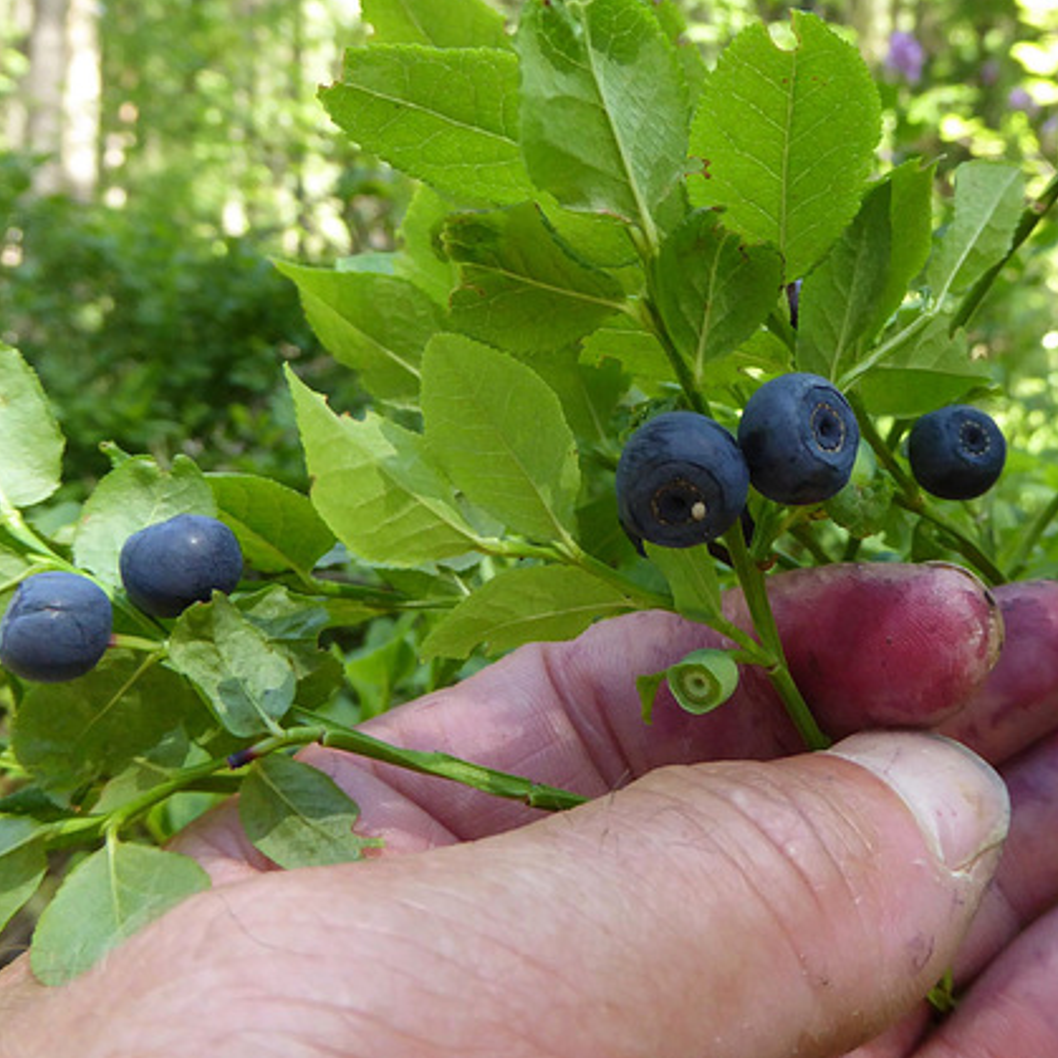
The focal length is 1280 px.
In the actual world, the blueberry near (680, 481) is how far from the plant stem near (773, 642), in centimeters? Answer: 1.8 cm
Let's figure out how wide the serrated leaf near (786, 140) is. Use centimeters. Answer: 1.0 cm
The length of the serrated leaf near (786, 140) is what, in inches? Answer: 0.6 in
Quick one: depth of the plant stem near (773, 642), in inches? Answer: 3.3 in
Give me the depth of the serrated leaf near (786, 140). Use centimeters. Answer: 7.1 cm
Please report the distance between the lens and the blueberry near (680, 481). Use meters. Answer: 0.069 m
